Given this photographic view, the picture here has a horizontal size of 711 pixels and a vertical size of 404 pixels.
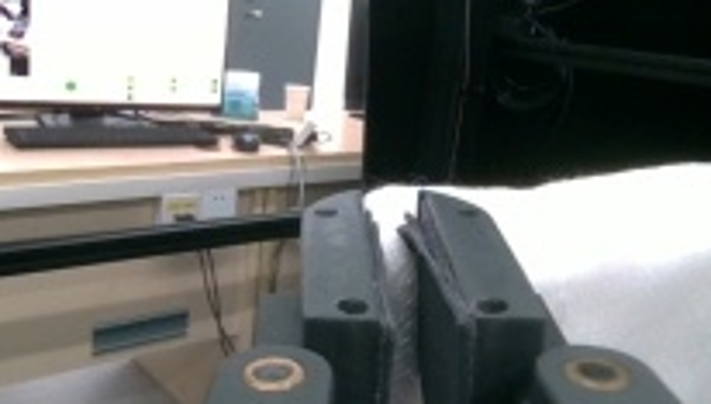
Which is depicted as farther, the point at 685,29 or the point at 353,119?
the point at 353,119

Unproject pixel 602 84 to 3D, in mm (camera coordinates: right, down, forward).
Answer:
(441, -210, 1374)

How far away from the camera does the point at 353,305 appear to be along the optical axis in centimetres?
8.4

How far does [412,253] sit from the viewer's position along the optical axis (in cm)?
10.4

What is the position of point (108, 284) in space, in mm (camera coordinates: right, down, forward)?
(-488, 164, 1451)

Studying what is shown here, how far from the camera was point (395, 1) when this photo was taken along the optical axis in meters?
1.360

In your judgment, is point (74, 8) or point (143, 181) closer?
point (143, 181)

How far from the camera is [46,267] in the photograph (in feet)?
3.261

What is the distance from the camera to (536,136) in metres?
1.477

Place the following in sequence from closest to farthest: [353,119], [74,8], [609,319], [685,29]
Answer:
[609,319] → [685,29] → [74,8] → [353,119]

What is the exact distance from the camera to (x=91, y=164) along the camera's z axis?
1392mm

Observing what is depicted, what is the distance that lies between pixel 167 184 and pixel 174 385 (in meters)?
0.774

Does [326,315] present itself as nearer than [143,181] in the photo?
Yes

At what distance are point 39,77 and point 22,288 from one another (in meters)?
0.491

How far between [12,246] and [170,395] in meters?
1.143

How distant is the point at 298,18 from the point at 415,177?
4.040m

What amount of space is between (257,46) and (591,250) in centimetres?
518.6

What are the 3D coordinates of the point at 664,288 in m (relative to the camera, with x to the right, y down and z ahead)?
(0.059, 0.017, 0.147)

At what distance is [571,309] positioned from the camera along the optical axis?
0.125m

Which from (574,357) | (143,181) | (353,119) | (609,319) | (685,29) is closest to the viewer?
(574,357)

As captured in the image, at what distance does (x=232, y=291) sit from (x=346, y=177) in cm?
36.9

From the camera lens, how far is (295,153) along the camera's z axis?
1682 millimetres

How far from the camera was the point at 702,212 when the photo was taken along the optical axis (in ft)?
0.512
